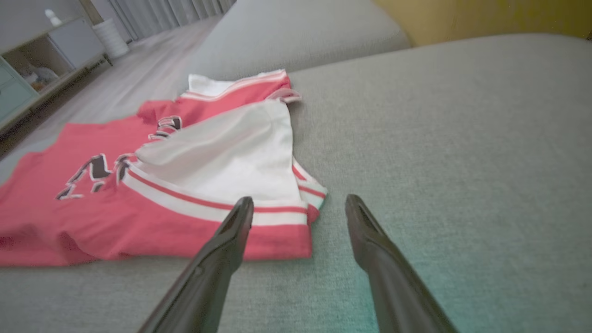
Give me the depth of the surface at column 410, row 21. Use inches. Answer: 19.3
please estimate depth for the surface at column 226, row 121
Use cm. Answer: 19.0
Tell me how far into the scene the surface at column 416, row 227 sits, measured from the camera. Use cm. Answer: 13.8
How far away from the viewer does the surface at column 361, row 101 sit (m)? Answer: 0.232
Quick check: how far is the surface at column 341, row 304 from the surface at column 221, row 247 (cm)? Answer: 7.9
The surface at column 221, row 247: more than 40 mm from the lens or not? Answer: Yes
